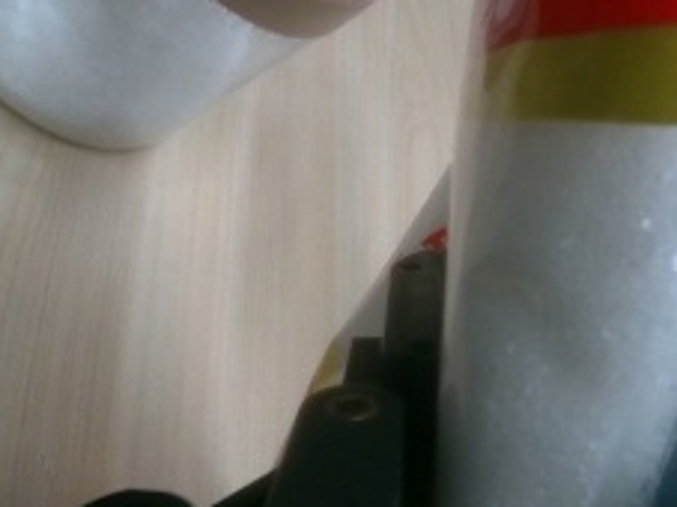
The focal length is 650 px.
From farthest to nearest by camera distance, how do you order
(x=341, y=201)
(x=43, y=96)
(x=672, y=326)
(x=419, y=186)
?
(x=419, y=186)
(x=341, y=201)
(x=43, y=96)
(x=672, y=326)

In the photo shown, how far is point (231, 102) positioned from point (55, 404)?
0.402ft

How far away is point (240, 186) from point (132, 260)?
0.053 m

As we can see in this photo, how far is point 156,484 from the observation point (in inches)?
7.29

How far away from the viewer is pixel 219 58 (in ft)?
0.533

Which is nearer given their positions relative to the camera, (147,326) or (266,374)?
(147,326)

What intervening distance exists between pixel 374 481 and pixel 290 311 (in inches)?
7.03

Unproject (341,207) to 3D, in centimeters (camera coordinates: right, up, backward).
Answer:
(0.2, 1.9, -27.7)

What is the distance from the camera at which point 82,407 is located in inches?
6.95

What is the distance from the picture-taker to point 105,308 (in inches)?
7.43

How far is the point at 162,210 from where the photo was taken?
21.1cm

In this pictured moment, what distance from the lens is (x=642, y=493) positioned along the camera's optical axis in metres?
0.057

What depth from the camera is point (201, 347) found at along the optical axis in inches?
8.17

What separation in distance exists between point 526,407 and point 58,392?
14.4 cm

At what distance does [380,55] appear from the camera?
1.092ft

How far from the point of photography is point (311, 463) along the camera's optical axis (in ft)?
0.217

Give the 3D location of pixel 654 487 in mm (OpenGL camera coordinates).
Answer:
(29, -22, -57)

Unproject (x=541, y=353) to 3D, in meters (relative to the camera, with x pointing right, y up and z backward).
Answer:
(0.019, -0.009, -0.059)

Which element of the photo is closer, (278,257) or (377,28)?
(278,257)

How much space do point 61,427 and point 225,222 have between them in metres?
0.084

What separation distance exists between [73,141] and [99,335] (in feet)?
0.181

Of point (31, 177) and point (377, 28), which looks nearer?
point (31, 177)

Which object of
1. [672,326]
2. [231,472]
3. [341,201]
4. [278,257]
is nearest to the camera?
[672,326]
